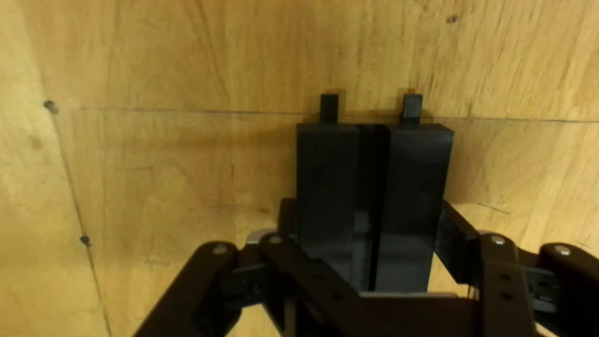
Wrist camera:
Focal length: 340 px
From the viewpoint of this shot, is the point at (199, 186) under 11 inches away?
=> yep
i need the depth for the point at (136, 217)
Give it in inches.
=> 6.7 inches
How much distance separates the camera from the point at (355, 238) (inches)?
=> 6.5 inches
Camera-to-point at (488, 129) range (inches)?
=> 6.2 inches
